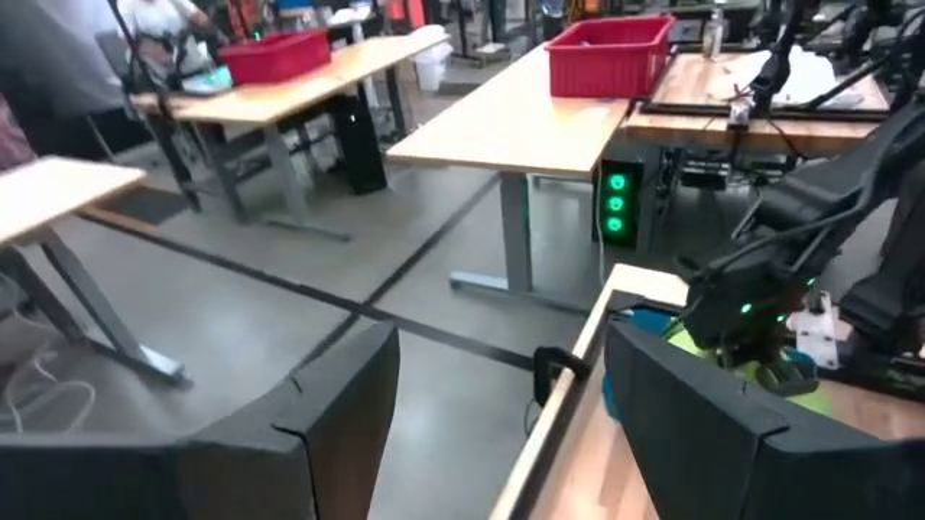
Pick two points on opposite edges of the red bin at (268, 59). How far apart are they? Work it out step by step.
Actual size ≈ 65.5 cm
Edges: (229, 70), (329, 45)
Apparent size = √((329 - 229)² + (70 - 45)²) = 103 px
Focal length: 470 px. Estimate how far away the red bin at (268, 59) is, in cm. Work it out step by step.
Distance from the camera = focal length · actual size / apparent size = 470 · 65.5 / 103 = 298.9 cm
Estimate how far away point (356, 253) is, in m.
2.827
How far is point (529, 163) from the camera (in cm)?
150.4
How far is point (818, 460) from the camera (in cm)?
5.1
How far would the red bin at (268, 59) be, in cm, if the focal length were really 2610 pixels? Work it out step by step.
Distance from the camera = focal length · actual size / apparent size = 2610 · 65.5 / 103 = 1659.8 cm
